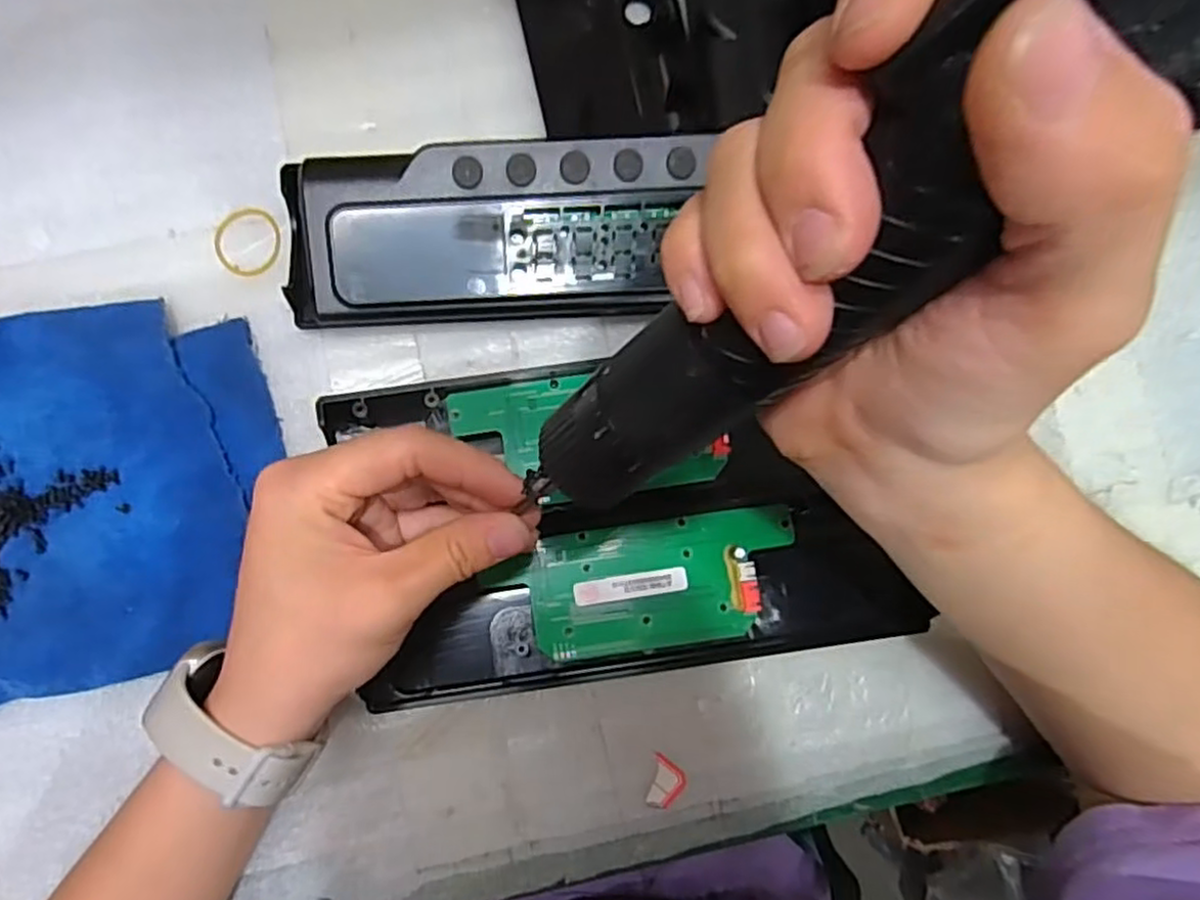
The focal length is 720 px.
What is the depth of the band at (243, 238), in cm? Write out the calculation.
Endpoints: (248, 206), (247, 279)
Real size ≈ 3.3 cm
Size in pixels = √((248 − 247)² + (279 − 206)²) = 73 px
Depth = focal length × real size ÷ size in pixels = 720 × 3.3 ÷ 73 = 32.5 cm
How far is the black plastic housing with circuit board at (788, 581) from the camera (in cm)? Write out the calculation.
Endpoints: (362, 693), (931, 610)
Real size ≈ 25.1 cm
Size in pixels = √((931 − 362)² + (693 − 610)²) = 575 px
Depth = focal length × real size ÷ size in pixels = 720 × 25.1 ÷ 575 = 31.4 cm
